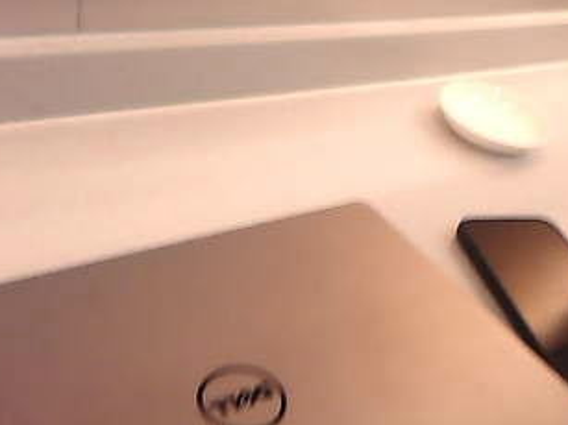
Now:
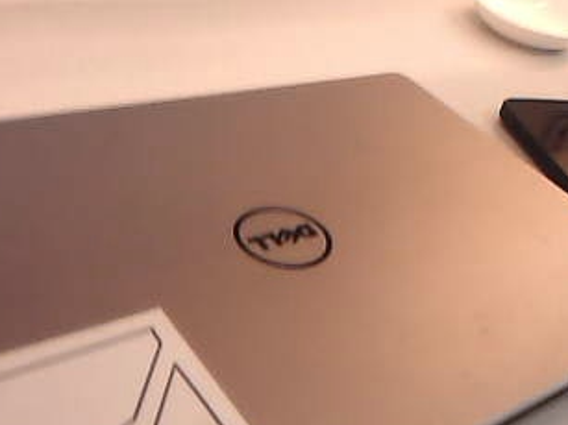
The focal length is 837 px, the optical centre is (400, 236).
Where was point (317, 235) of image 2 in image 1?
[273, 395]
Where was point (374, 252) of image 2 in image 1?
[324, 409]
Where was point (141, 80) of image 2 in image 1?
[122, 215]
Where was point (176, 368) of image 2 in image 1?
out of view
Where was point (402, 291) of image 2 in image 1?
out of view
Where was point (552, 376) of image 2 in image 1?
out of view
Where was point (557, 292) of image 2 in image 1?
out of view
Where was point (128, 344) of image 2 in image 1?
out of view
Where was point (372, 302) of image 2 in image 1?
out of view
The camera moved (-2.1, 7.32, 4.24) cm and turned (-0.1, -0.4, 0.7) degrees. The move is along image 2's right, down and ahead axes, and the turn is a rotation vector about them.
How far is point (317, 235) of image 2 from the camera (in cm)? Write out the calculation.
Match in image 1: (273, 395)
Lens distortion: small
Corrected for the turn = (273, 395) rotated by (0.1, 0.4, -0.7) degrees = (281, 395)
Shift in y = 395 - 235 = 160 px
Pixels from centre = 395 - 236 = 159 px
Depth = (focal length * move down - pixels from centre * move ahead) / shift = (837 * 7.32 - 159 * 4.24) / 160 = (6126.84 - 674.16) / 160 = 5452.68 / 160 = 34.1 cm
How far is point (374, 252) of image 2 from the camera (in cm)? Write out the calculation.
Match in image 1: (324, 409)
Lens distortion: small
Corrected for the turn = (324, 409) rotated by (0.1, 0.4, -0.7) degrees = (332, 408)
Shift in y = 408 - 252 = 156 px
Pixels from centre = 408 - 236 = 172 px
Depth = (focal length * move down - pixels from centre * move ahead) / shift = (837 * 7.32 - 172 * 4.24) / 156 = (6126.84 - 729.28) / 156 = 5397.56 / 156 = 34.6 cm
